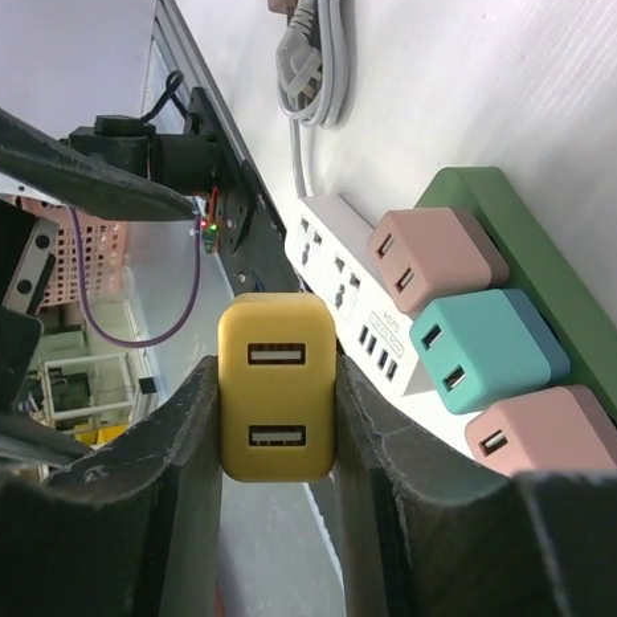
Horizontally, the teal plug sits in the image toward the right.
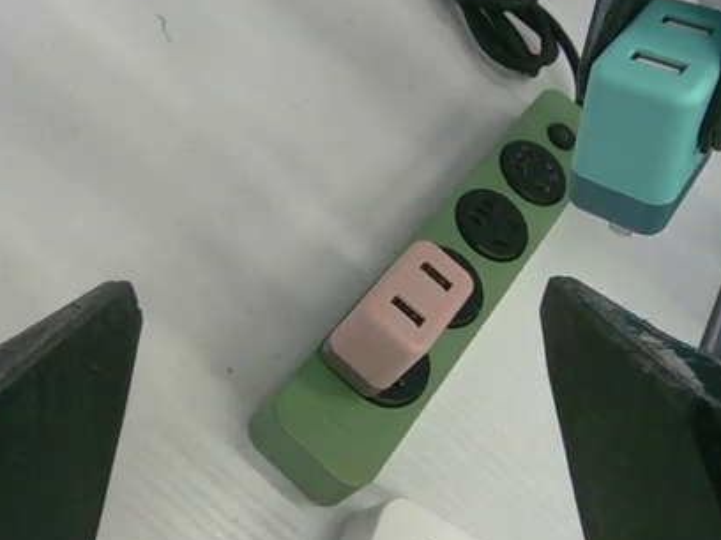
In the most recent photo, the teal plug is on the right.
